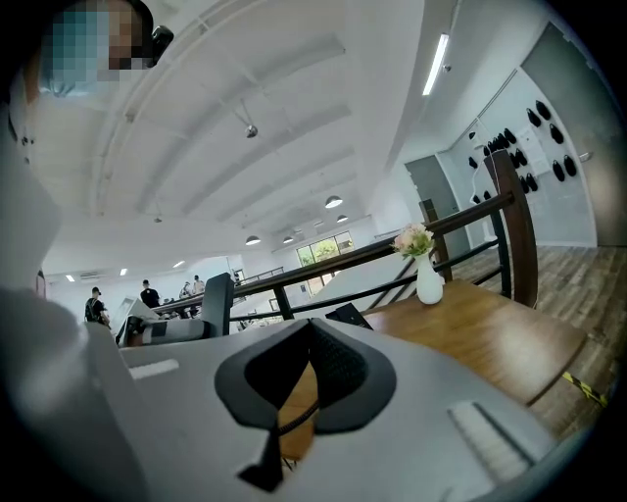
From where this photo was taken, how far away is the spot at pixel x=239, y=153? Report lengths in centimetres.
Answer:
309.4 centimetres
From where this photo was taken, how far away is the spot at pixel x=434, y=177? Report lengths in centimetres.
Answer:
282.4 centimetres
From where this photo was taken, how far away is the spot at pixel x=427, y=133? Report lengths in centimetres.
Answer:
245.2 centimetres
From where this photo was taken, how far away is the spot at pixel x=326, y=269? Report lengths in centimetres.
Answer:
82.4 centimetres
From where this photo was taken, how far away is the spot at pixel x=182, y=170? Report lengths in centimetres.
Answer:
268.5 centimetres
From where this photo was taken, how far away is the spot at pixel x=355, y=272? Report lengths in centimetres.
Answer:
229.9 centimetres
